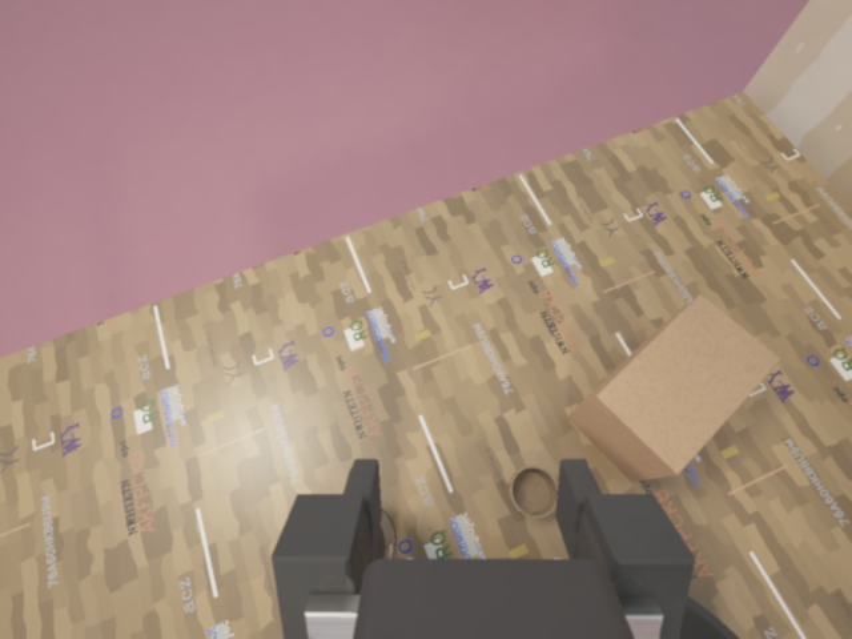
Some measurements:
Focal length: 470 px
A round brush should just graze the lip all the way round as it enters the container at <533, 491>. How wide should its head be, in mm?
30 mm
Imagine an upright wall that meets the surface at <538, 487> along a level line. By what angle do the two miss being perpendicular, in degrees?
1 deg
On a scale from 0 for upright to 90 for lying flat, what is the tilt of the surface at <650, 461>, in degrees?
0 deg
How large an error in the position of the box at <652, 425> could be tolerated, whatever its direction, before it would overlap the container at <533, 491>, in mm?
42 mm
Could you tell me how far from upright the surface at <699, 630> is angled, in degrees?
14 deg
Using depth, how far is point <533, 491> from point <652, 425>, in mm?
97 mm
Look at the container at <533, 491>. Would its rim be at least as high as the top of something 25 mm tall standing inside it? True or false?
False
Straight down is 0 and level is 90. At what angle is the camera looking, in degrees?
22 deg
